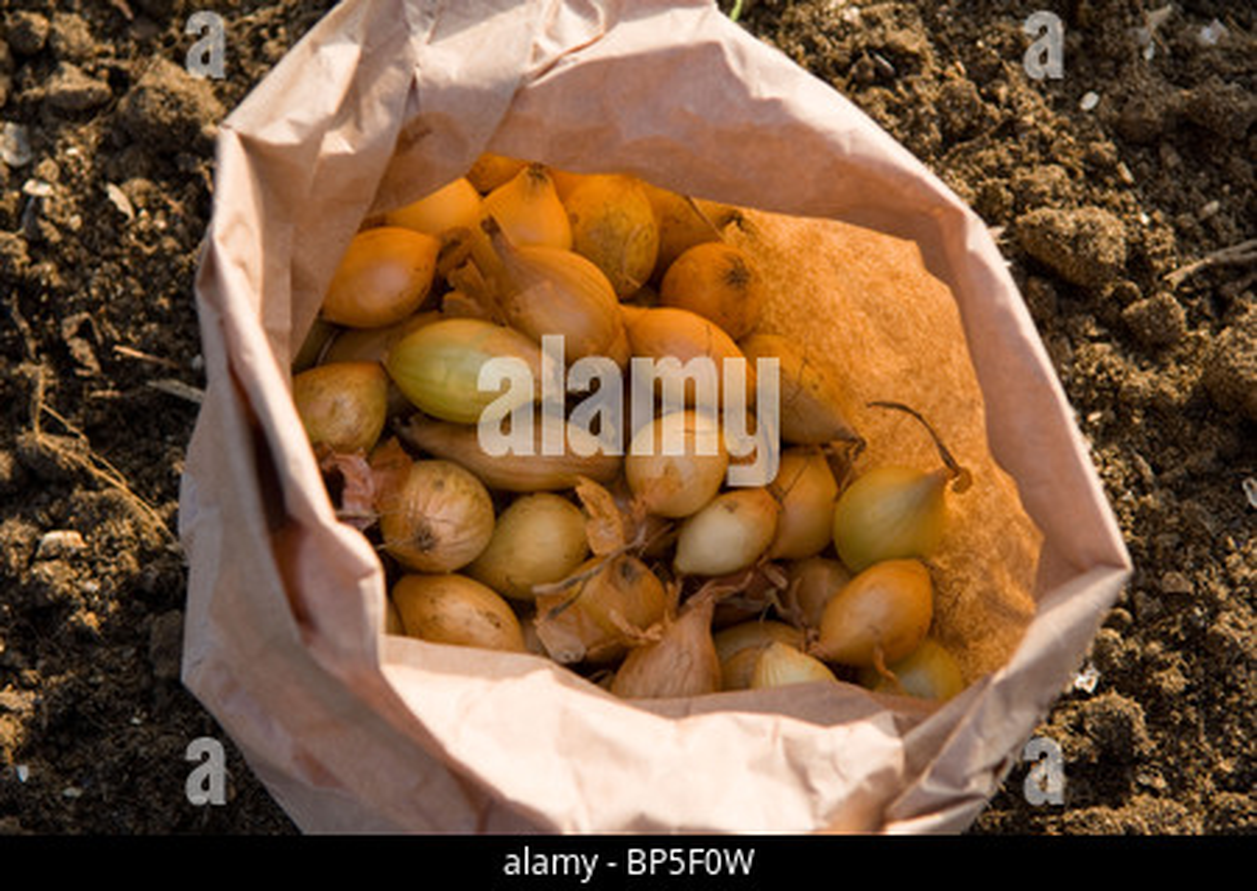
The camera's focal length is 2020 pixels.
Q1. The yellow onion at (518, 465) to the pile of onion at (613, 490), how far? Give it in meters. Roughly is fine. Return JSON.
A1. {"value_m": 0.02}

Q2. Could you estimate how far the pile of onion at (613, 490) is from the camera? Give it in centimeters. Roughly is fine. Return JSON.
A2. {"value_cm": 40}

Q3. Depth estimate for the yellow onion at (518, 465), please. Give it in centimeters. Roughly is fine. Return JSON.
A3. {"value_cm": 39}

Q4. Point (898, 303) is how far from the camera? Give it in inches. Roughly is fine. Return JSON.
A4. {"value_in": 16}

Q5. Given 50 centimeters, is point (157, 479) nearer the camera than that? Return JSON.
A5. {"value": true}

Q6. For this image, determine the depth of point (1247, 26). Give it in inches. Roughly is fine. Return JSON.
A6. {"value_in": 18}

